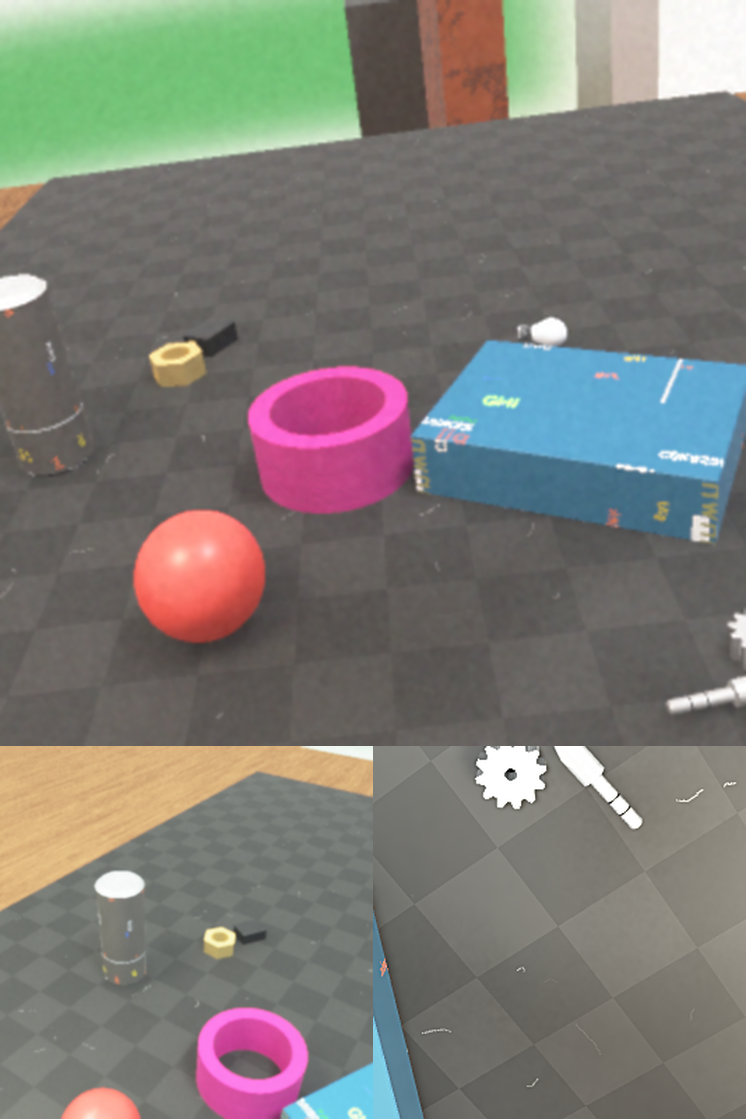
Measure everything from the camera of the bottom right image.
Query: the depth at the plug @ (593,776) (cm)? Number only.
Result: 33.8
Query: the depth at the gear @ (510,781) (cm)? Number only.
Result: 33.5
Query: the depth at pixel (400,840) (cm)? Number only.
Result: 36.0
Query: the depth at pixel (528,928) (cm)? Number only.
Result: 38.1
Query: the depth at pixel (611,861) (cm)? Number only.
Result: 36.7
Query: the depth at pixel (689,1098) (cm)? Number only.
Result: 42.9
